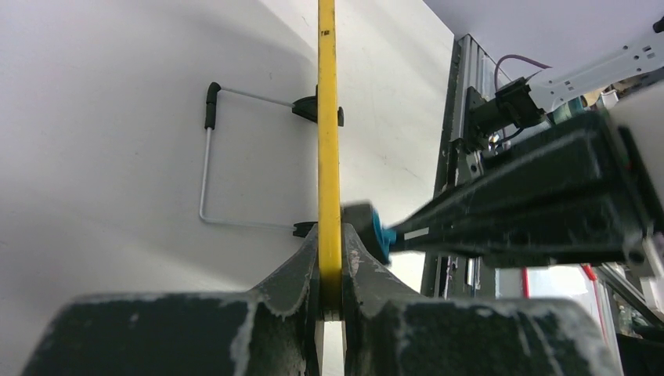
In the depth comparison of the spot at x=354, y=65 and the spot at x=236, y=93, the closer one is the spot at x=236, y=93.
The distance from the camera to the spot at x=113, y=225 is 10.7 inches.
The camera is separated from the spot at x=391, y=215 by 18.5 inches.
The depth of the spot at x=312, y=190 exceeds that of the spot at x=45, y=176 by 5.7 inches.
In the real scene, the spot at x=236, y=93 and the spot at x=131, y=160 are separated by 5.5 inches, point to point.
